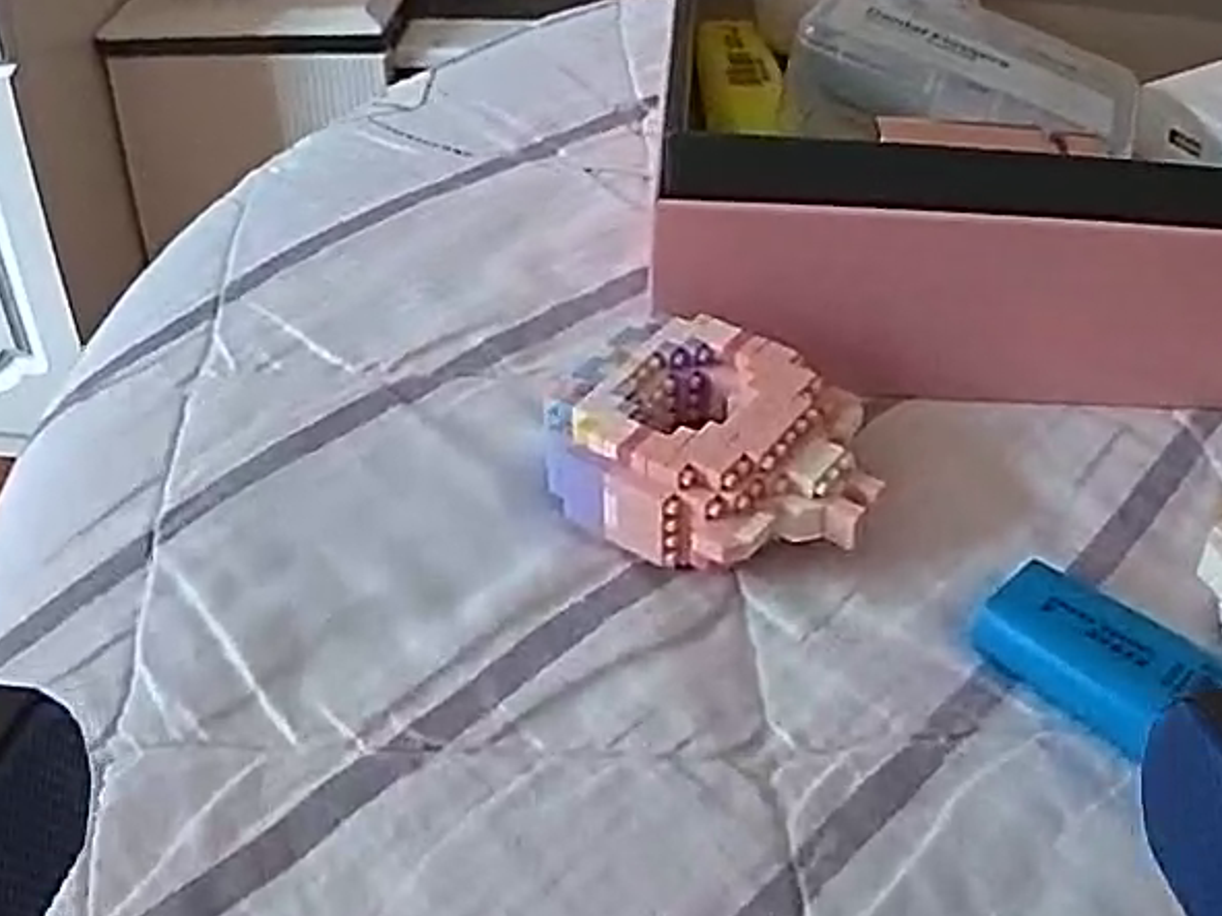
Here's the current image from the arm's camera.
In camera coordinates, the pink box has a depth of 10 in.
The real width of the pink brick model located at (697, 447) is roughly 2 in.
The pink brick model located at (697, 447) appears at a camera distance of 9 in.
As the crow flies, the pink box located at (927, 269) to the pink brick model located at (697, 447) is 3 in.
